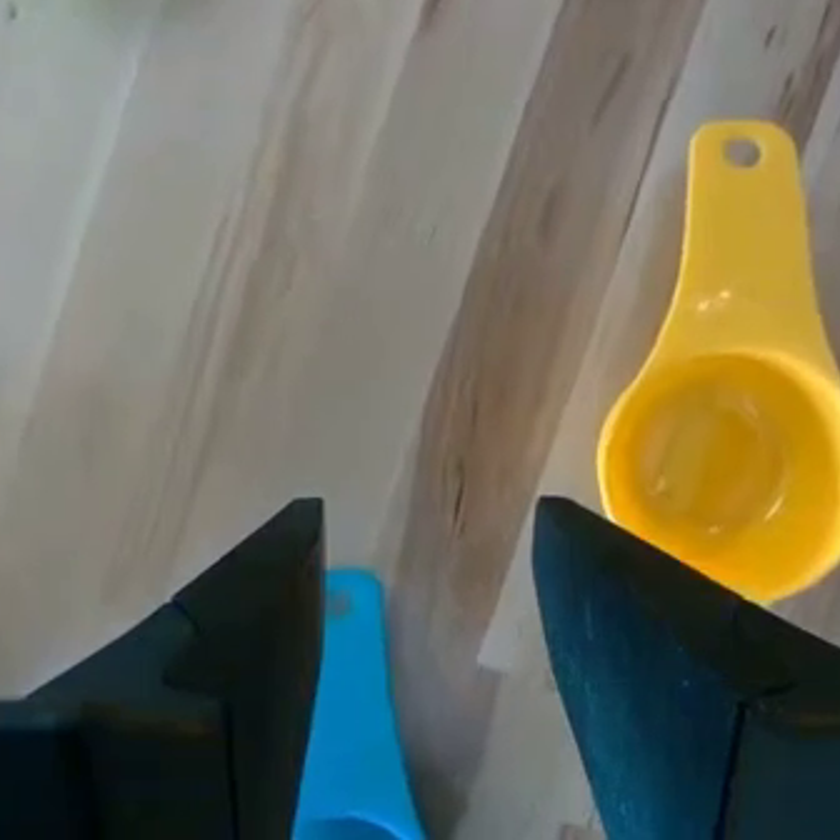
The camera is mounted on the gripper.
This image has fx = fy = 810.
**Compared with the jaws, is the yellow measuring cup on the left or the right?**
right

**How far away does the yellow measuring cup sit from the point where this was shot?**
25.5 cm

